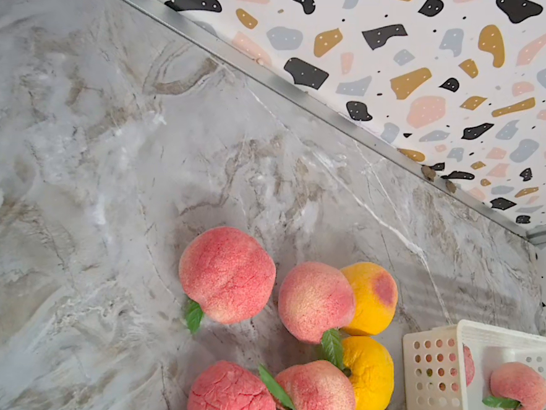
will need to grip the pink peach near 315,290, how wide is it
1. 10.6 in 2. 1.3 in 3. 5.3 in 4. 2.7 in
4. 2.7 in
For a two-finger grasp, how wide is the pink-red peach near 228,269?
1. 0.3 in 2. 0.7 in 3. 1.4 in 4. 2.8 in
4. 2.8 in
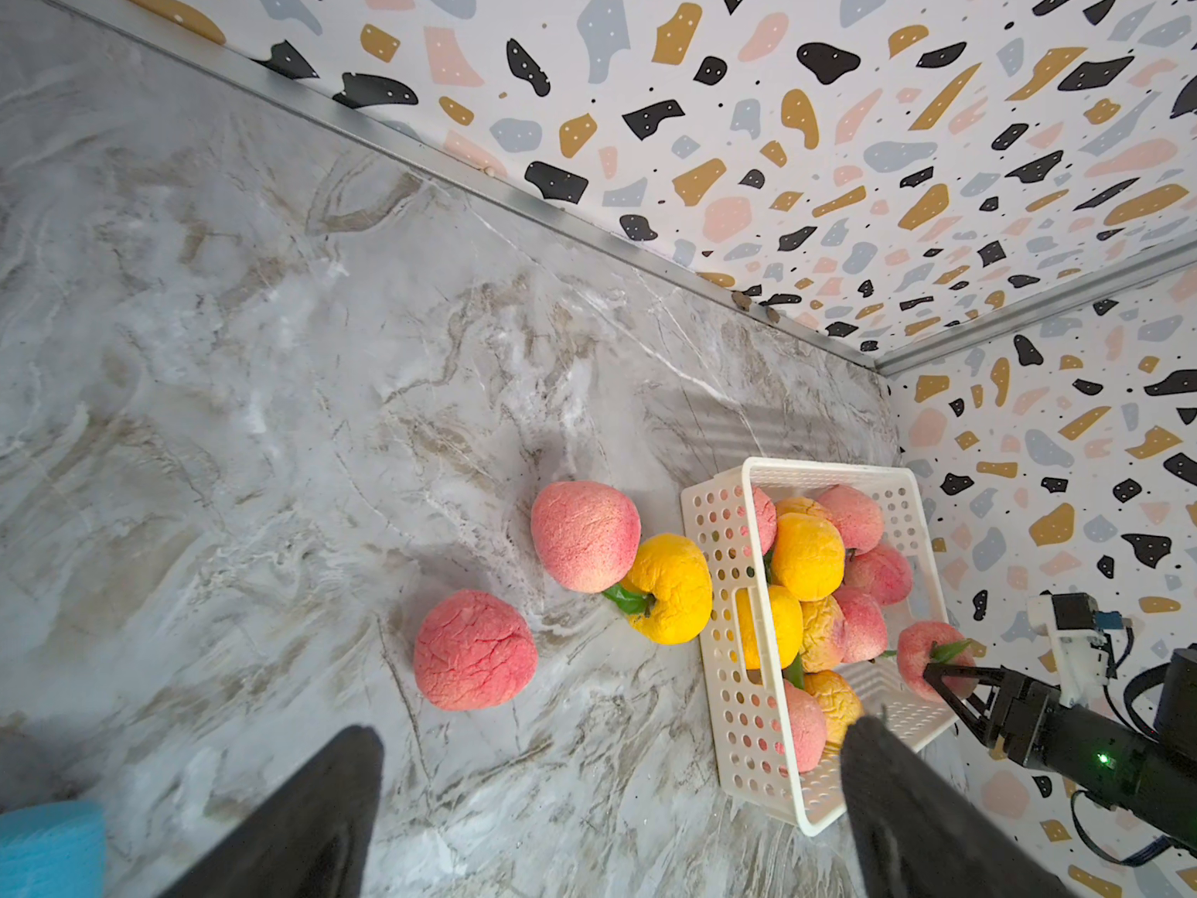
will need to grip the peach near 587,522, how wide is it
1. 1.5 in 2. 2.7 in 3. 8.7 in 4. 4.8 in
2. 2.7 in
